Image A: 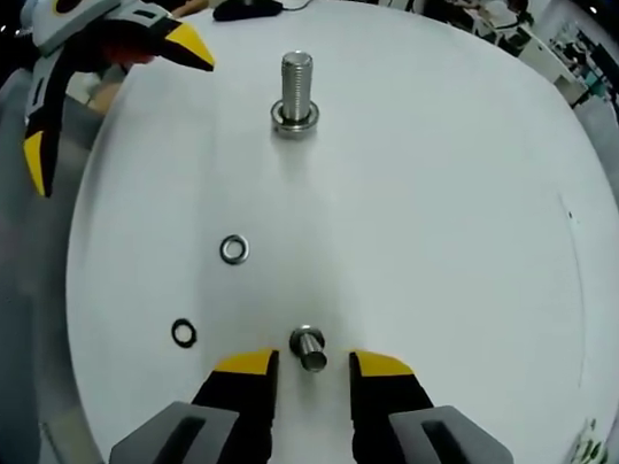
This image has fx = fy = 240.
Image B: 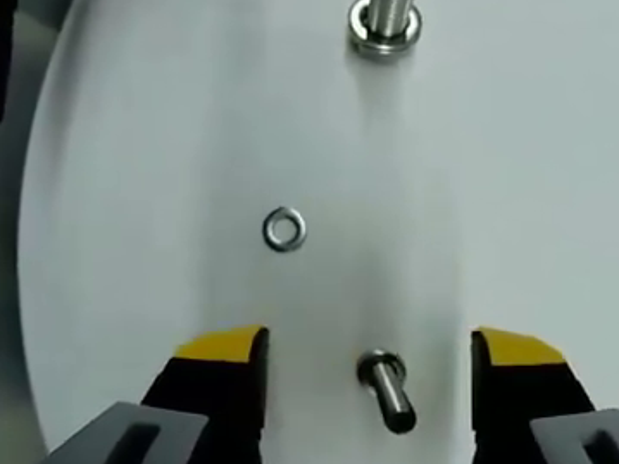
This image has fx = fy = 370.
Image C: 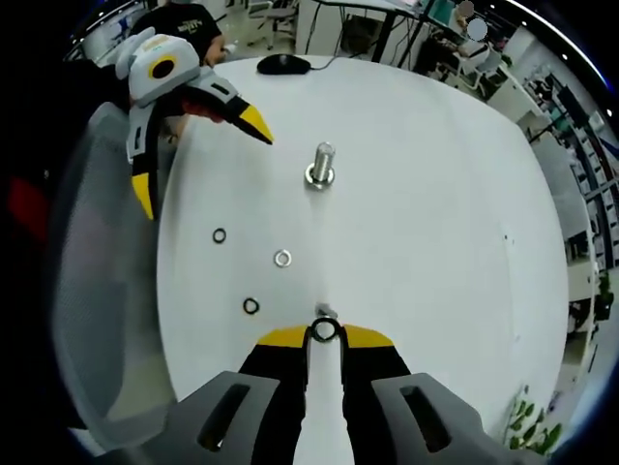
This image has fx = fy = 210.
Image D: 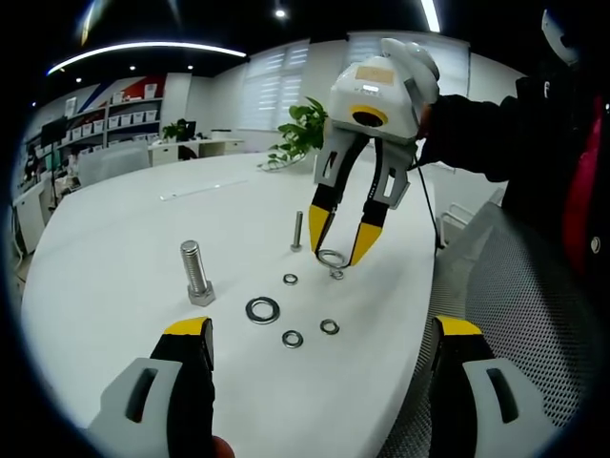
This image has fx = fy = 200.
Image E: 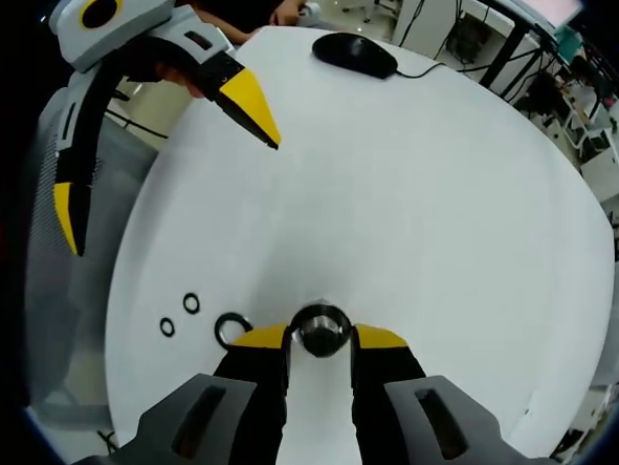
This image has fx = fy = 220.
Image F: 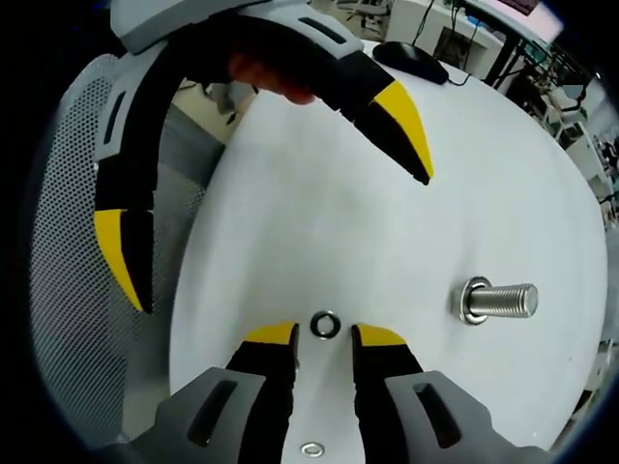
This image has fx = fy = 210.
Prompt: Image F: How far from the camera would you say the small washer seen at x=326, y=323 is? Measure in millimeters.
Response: 123

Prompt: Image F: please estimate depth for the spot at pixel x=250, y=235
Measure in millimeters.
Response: 140

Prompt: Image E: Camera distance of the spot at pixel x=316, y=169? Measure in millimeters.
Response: 188

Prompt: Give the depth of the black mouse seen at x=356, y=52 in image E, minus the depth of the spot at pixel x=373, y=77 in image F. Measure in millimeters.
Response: 132

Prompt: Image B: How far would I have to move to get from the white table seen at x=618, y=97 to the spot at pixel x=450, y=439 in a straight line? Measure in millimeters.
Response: 215

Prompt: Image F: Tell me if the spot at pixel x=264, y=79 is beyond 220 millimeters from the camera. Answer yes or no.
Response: no

